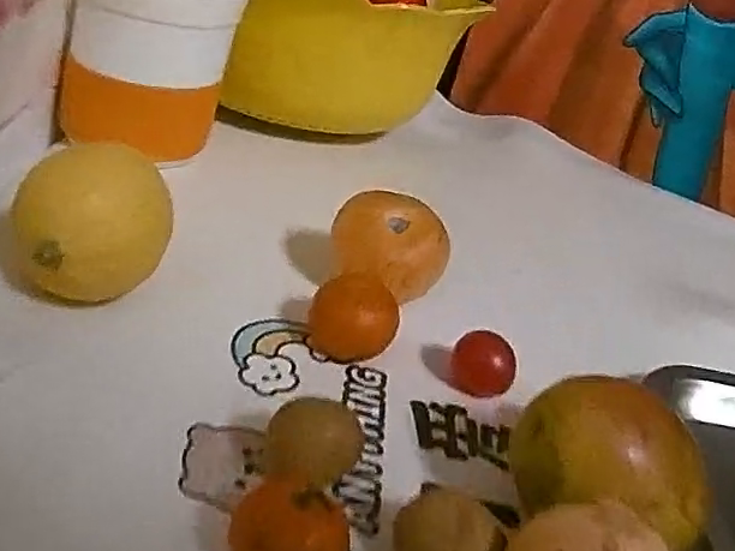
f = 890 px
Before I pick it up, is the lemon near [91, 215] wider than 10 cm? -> no
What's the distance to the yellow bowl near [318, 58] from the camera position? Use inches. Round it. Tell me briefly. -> Relative to the camera, the yellow bowl near [318, 58] sits at a depth of 18 in.
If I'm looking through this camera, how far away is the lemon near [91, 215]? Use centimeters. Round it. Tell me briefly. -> The estimated depth of the lemon near [91, 215] from the camera is 29 cm.
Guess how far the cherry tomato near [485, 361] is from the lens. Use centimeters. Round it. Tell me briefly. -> From the viewpoint of this photo, the cherry tomato near [485, 361] is 31 cm away.
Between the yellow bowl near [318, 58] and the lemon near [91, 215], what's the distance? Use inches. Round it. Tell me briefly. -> The yellow bowl near [318, 58] and the lemon near [91, 215] sit about 9 in from each other.
